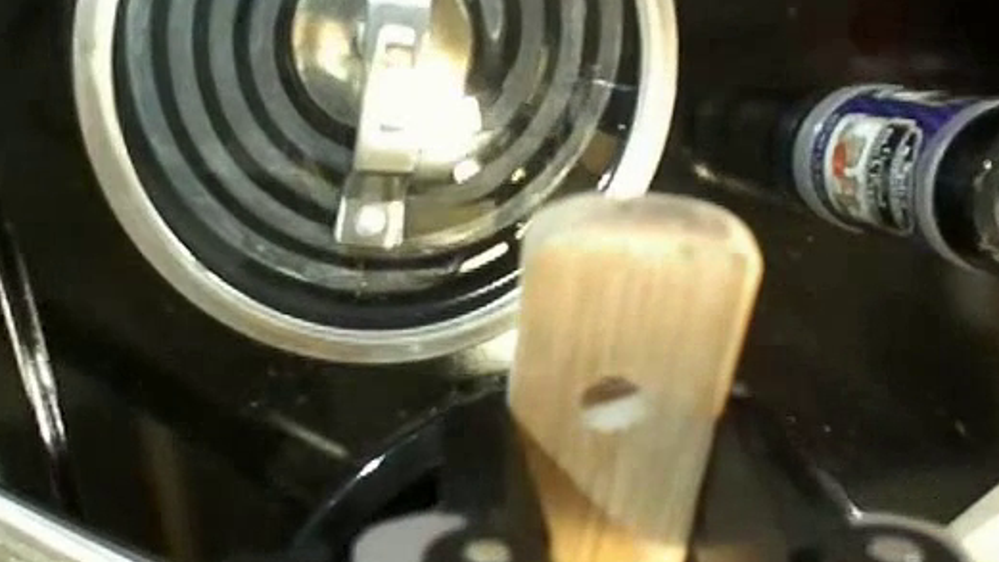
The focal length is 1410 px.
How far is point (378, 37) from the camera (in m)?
0.377
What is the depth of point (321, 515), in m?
0.467
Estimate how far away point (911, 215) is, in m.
0.384
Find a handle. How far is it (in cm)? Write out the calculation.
Position in the image: (641, 271)
Endpoints: (509, 401), (709, 454)
Size in the image = sqrt((709 - 509)^2 + (454 - 401)^2) = 207 px
True size ≈ 2.3 cm
Distance from the camera = focal length * true size / size in the image = 1410 * 2.3 / 207 = 15.7 cm
